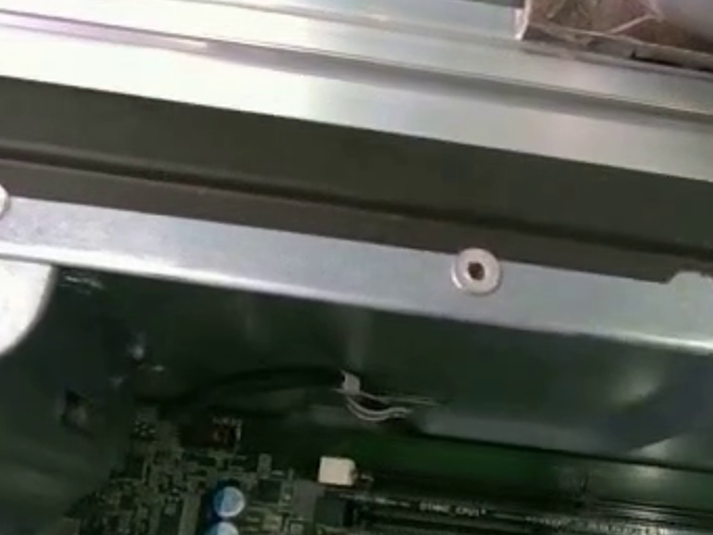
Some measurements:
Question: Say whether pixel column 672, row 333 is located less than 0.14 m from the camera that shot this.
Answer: Yes

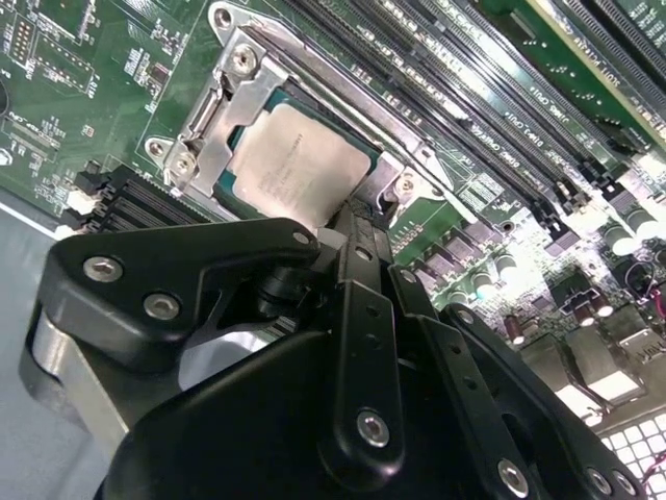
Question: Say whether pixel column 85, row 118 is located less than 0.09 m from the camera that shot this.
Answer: No

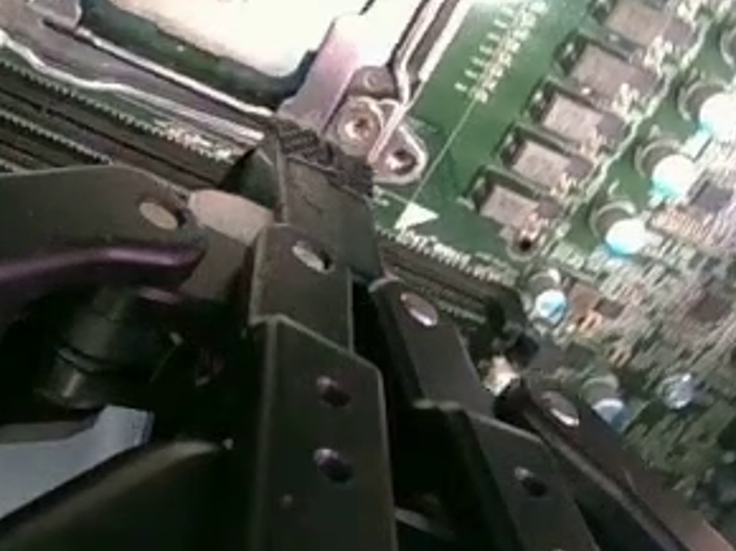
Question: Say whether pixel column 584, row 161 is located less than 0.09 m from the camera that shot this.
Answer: No

